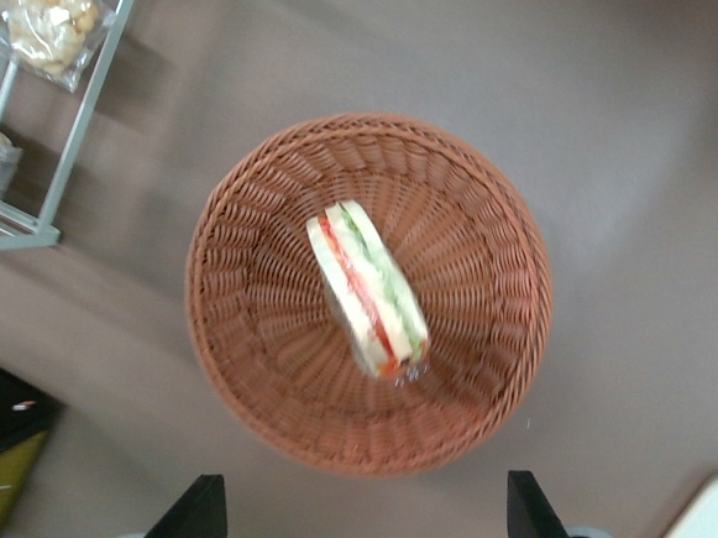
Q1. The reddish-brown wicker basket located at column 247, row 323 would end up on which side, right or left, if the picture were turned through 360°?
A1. left

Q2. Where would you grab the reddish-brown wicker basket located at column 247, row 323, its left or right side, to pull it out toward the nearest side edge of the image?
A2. left

